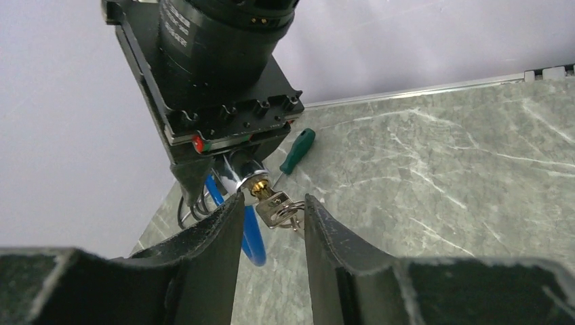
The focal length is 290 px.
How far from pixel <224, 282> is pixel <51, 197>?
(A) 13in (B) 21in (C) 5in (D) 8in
(B)
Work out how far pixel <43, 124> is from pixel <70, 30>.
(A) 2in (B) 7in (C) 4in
(B)
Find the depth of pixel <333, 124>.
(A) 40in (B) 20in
(B)
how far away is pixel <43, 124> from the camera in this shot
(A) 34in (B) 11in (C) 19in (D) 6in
(C)
